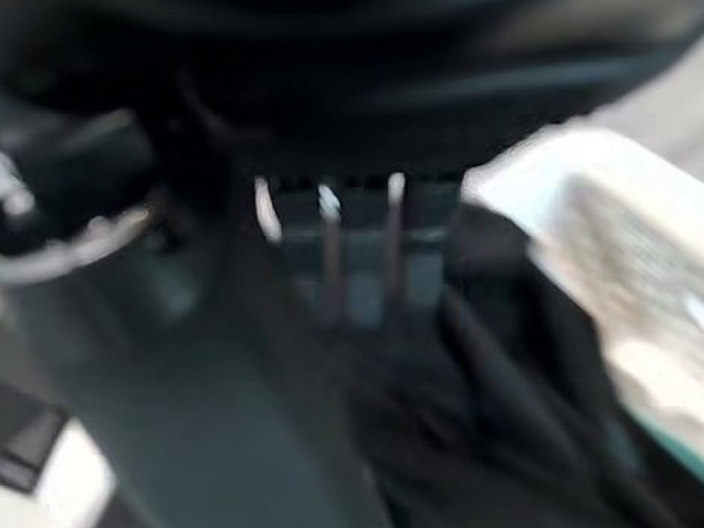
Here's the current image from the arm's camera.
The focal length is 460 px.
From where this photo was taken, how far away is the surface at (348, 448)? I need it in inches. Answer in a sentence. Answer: From where the picture was taken, the surface at (348, 448) is about 3.3 inches away.
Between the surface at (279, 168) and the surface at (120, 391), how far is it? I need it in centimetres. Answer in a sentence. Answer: Taking depth into account, the surface at (120, 391) and the surface at (279, 168) are 3.7 centimetres apart.
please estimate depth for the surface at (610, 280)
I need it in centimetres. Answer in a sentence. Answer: Relative to the camera, the surface at (610, 280) sits at a depth of 22.3 centimetres.
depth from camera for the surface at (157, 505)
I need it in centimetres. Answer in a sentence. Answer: The surface at (157, 505) is at a depth of 7.2 centimetres.
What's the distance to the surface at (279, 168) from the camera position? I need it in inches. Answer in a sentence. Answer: From the lens, the surface at (279, 168) is about 2.6 inches away.
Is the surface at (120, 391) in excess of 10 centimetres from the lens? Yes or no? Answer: No
